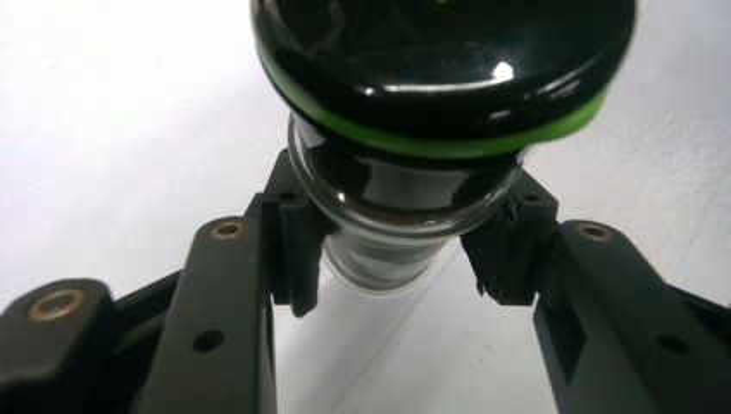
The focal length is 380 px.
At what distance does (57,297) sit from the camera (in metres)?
0.055

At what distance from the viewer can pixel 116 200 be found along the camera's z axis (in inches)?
7.00

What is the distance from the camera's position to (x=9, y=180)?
177 mm

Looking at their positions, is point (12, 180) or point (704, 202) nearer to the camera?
point (12, 180)

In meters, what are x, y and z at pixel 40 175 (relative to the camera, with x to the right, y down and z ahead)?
(-0.157, -0.016, 0.180)

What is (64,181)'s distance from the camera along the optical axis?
0.588 ft

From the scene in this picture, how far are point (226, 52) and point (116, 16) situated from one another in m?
0.072

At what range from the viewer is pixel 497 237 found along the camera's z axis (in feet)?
0.279

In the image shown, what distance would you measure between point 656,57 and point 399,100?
29.2cm

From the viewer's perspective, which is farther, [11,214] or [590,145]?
[590,145]

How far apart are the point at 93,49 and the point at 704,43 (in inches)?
15.47

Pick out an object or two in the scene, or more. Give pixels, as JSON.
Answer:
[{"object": "small glass jar", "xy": [406, 225]}, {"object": "lid", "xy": [443, 59]}, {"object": "bright green ring", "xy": [449, 144]}]

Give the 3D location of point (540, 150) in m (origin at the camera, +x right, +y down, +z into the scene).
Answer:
(0.099, -0.032, 0.210)

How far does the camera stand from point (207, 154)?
192 mm

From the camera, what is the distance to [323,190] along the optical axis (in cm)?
7.7

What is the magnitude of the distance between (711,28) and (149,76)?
0.375m

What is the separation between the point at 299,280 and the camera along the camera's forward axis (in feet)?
0.278

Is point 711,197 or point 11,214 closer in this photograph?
point 11,214
